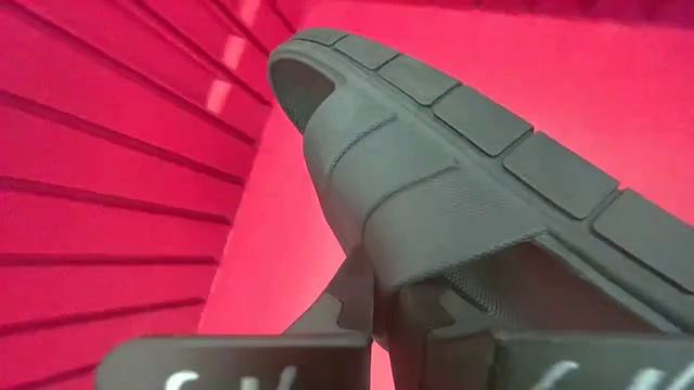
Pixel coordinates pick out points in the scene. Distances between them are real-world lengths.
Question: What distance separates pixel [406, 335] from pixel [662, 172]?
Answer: 0.200 meters.

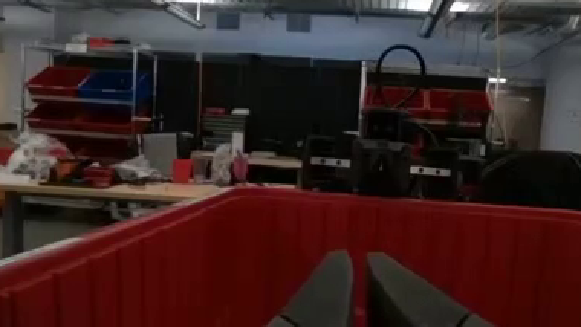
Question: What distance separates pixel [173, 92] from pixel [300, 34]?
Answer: 1.419 meters.

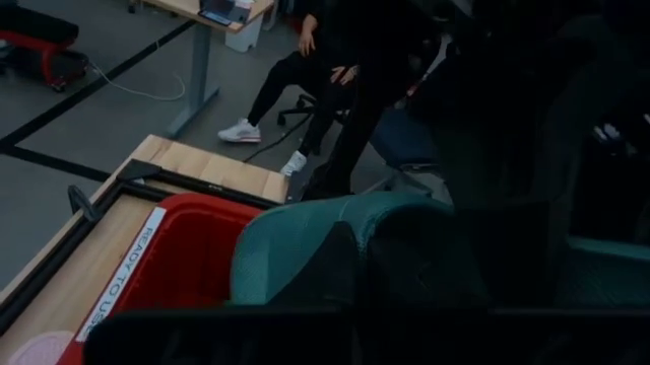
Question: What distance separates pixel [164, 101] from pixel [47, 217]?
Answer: 1.169 meters.

